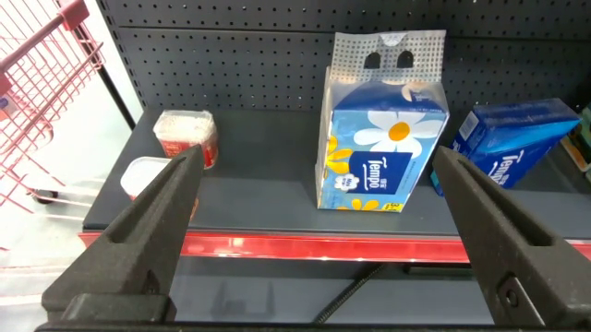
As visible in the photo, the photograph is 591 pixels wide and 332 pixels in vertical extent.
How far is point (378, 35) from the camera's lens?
0.320 metres

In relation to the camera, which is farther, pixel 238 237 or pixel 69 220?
pixel 69 220

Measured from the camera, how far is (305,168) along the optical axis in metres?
0.532

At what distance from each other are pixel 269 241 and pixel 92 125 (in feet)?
3.968

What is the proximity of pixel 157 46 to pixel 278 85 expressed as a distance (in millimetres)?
233

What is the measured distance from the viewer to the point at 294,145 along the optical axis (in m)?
0.570

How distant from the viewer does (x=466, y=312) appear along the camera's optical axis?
0.764 meters

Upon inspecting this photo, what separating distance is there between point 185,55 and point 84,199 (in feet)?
2.723

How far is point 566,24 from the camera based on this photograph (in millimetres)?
494

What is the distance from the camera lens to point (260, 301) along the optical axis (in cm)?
78.3

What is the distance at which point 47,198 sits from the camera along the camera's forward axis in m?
1.057

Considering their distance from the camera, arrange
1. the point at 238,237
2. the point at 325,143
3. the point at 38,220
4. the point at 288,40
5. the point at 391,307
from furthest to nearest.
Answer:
the point at 38,220 → the point at 391,307 → the point at 288,40 → the point at 238,237 → the point at 325,143

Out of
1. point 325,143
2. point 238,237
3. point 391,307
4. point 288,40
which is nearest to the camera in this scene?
point 325,143

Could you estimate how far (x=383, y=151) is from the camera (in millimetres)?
369

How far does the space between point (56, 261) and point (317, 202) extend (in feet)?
3.137

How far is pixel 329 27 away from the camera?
51.4 cm

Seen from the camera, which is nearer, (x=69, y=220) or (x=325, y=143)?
(x=325, y=143)

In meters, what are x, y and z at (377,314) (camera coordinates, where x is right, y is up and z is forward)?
(0.212, -0.374, 0.760)

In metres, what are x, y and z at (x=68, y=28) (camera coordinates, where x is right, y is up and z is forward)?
(-0.360, 0.222, 0.483)

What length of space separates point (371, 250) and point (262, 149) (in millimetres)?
258

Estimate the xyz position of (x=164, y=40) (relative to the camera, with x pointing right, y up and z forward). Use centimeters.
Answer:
(-23.2, 22.8, 54.4)

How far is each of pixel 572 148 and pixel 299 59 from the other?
1.766ft

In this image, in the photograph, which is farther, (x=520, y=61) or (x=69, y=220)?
(x=69, y=220)
